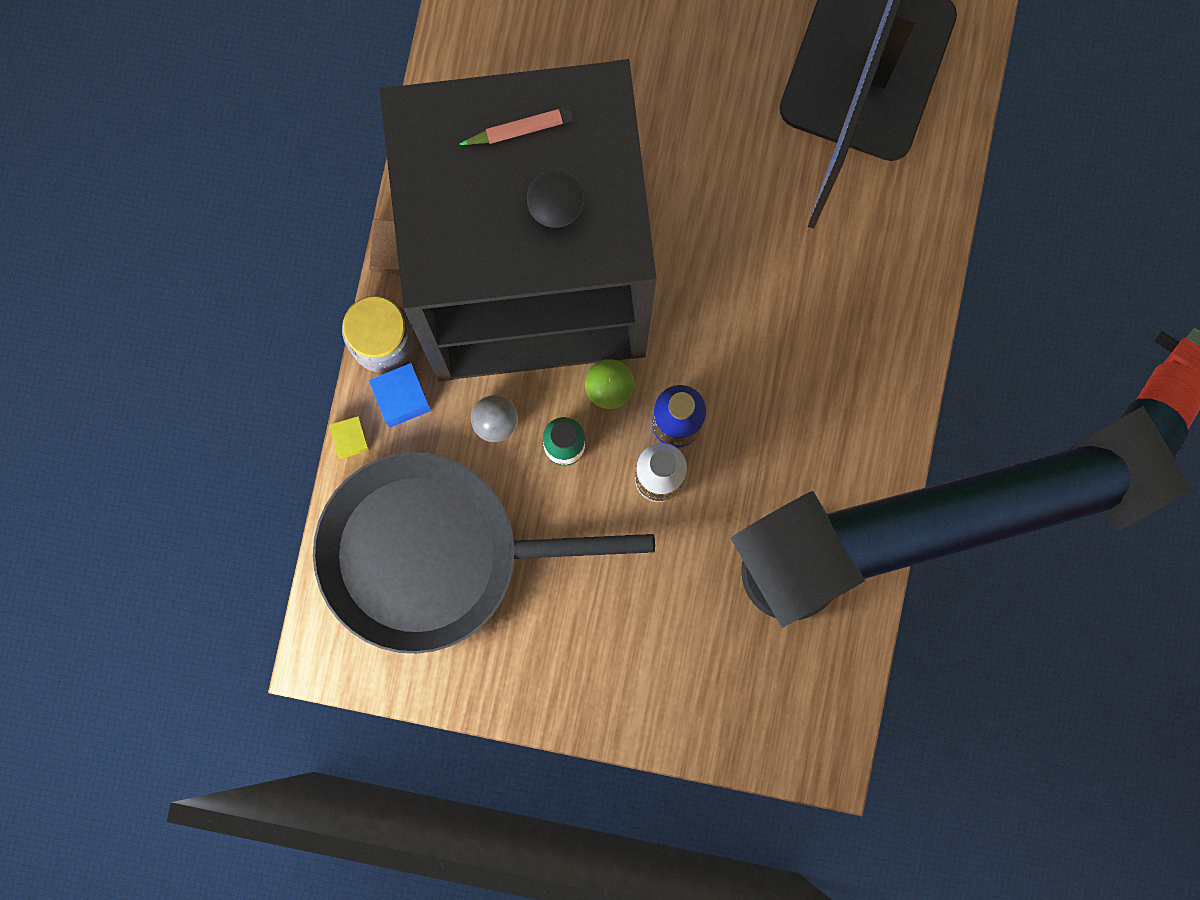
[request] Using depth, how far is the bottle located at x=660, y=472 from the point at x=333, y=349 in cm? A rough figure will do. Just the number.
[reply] 106
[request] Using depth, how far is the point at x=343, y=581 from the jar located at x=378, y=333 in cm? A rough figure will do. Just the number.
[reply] 31
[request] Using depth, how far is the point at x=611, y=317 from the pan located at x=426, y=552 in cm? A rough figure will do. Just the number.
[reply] 42
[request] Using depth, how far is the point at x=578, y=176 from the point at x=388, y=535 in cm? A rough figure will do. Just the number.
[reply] 64
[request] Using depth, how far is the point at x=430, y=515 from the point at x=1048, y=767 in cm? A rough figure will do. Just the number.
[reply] 119
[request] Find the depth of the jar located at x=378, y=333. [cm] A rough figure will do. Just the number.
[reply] 267
